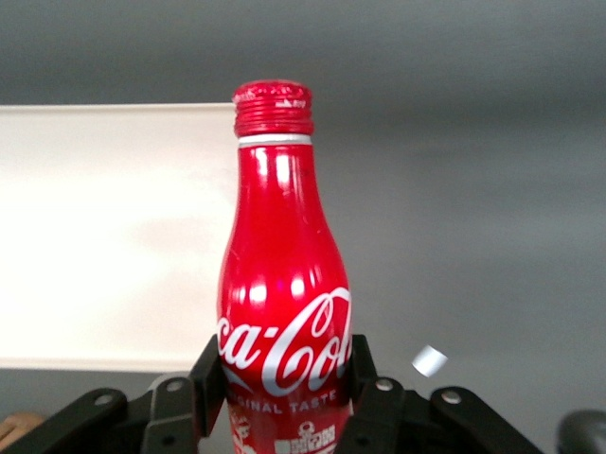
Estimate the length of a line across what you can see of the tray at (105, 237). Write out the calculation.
Real span ≈ 27.2 cm
Opposite edges: (118, 105), (118, 369)
Span in pixels = 369 - 105 = 264 px
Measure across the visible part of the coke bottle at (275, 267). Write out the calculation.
Real span ≈ 4.3 cm
Opposite edges: (222, 267), (344, 267)
Span in pixels = 344 - 222 = 122 px
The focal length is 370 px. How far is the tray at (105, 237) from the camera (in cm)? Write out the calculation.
Distance from the camera = focal length · real span / span in pixels = 370 · 27.2 / 264 = 38.1 cm
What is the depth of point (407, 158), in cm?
33.8
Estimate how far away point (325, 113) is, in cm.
33.3
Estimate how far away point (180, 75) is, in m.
0.33
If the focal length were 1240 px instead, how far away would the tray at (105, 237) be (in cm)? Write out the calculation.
Distance from the camera = focal length · real span / span in pixels = 1240 · 27.2 / 264 = 127.8 cm
